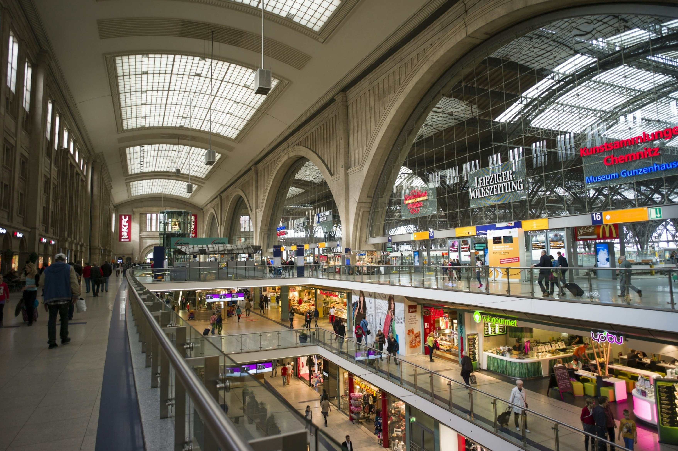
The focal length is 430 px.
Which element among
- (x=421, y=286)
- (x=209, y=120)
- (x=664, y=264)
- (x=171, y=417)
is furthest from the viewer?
(x=209, y=120)

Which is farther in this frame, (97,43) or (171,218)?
(171,218)

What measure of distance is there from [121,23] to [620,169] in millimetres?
25484

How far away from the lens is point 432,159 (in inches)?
929

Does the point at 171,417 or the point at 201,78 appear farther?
the point at 201,78

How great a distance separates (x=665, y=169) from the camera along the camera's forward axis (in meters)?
13.6

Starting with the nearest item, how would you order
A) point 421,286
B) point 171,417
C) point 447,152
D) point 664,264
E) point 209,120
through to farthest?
point 171,417, point 664,264, point 421,286, point 447,152, point 209,120

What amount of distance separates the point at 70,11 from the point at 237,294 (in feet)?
59.9

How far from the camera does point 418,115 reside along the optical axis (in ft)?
79.8

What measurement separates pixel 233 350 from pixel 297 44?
707 inches

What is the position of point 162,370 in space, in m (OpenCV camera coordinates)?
(-1.21, 0.99, 2.96)

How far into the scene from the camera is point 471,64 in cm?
2081

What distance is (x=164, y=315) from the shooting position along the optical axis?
12.4 feet

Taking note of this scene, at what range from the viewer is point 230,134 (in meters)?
43.2

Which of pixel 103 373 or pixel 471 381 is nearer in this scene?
pixel 103 373

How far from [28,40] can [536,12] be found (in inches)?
986

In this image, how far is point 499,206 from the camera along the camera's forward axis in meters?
19.2

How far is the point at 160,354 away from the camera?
123 inches

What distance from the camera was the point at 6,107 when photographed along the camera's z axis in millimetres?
19569

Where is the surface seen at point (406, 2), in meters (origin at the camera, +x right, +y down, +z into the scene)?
(3.26, -10.77, 20.35)

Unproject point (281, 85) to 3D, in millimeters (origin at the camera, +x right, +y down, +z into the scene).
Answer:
(-4181, -10133, 30599)

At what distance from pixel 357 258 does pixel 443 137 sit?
9781 millimetres

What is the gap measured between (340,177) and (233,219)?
36097 millimetres
